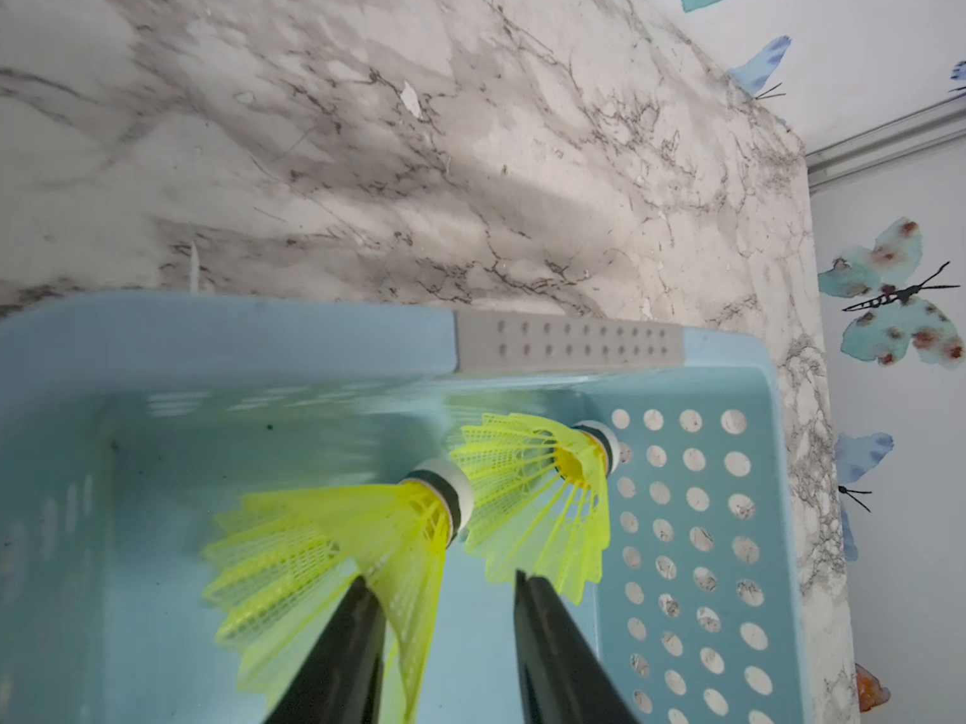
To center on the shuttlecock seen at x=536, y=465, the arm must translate right.
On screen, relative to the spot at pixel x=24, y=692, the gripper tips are higher.
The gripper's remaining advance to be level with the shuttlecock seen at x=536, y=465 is 7.7 centimetres.
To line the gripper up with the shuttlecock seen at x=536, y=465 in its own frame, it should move 3.8 centimetres right and 3.3 centimetres down.
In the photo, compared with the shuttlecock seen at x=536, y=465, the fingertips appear lower.
